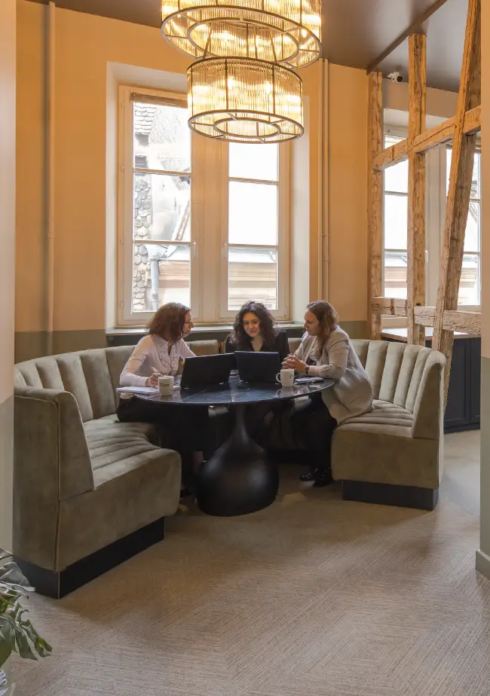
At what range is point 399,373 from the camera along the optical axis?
3713mm

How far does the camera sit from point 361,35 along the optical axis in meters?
4.14

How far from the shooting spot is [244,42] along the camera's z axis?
2611mm

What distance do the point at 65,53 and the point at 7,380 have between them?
3.10 m

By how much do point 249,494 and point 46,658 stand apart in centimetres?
140

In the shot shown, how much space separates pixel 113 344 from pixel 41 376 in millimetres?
1090

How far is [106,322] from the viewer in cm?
409

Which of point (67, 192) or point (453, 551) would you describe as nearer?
point (453, 551)

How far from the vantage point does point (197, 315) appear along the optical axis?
15.1 ft

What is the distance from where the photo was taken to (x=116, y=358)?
3.70 m

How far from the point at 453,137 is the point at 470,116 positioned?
20cm

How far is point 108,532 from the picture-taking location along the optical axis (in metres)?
2.31

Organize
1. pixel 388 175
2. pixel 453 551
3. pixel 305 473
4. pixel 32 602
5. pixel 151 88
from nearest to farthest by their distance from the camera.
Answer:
pixel 32 602 → pixel 453 551 → pixel 305 473 → pixel 151 88 → pixel 388 175

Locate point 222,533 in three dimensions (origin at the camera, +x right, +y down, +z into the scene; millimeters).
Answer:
(-118, 983, 2748)

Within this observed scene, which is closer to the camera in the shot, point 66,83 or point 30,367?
point 30,367

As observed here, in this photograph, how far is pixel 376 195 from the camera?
4.74m

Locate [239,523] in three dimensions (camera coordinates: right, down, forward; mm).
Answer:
(-31, 971, 2865)

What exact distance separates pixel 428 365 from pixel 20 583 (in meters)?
2.49

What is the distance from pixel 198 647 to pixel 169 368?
1830mm

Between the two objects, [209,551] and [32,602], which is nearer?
[32,602]

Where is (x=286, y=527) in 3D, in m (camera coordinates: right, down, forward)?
(0.23, 0.98, 2.82)

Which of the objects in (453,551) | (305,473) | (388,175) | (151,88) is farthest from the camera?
(388,175)

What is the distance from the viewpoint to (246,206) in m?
4.75
